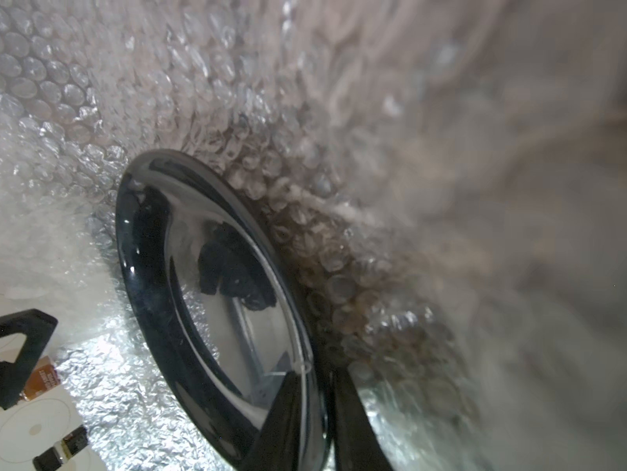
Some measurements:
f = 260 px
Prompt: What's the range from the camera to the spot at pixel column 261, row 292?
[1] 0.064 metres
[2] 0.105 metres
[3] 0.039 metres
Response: 2

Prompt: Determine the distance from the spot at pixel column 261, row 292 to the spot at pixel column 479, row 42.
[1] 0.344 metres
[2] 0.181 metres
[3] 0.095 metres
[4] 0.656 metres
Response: 3

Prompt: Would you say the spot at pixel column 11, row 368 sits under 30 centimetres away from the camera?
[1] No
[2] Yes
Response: 2

